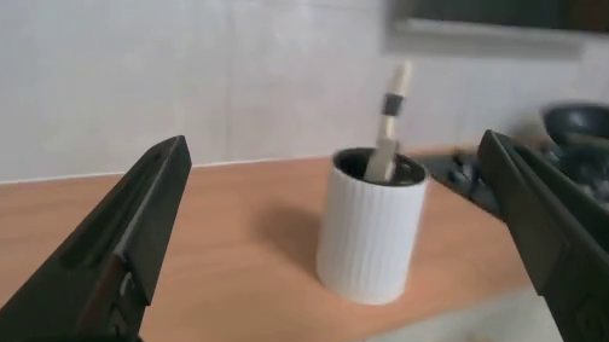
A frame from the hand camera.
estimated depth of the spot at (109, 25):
75.6 centimetres
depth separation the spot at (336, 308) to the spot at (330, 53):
43.1 centimetres
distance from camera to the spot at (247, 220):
73.7 centimetres
